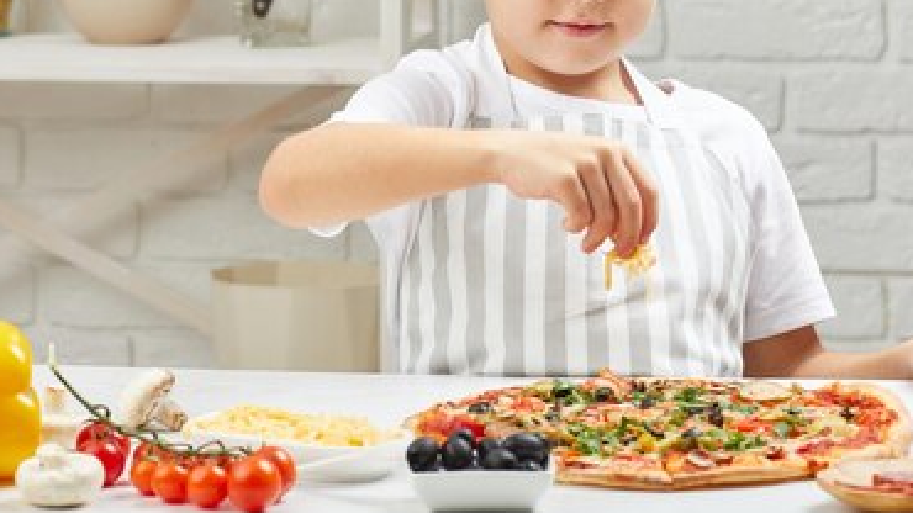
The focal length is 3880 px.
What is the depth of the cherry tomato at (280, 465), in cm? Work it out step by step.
Edges: (261, 446), (292, 489)
True size ≈ 2.9 cm
Apparent size = √((292 − 261)² + (489 − 446)²) = 53 px
Depth = focal length × true size / apparent size = 3880 × 2.9 / 53 = 212.3 cm
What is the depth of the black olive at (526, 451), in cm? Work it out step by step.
Edges: (502, 446), (550, 446)
True size ≈ 2.6 cm
Apparent size = 550 − 502 = 48 px
Depth = focal length × true size / apparent size = 3880 × 2.6 / 48 = 210.2 cm
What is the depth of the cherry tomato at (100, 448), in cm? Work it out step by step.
Edges: (85, 423), (125, 473)
True size ≈ 3.6 cm
Apparent size = √((125 − 85)² + (473 − 423)²) = 64 px
Depth = focal length × true size / apparent size = 3880 × 3.6 / 64 = 218.2 cm
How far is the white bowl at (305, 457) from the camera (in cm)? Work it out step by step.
Edges: (214, 437), (403, 439)
True size ≈ 10.4 cm
Apparent size = √((403 − 214)² + (439 − 437)²) = 189 px
Depth = focal length × true size / apparent size = 3880 × 10.4 / 189 = 213.5 cm
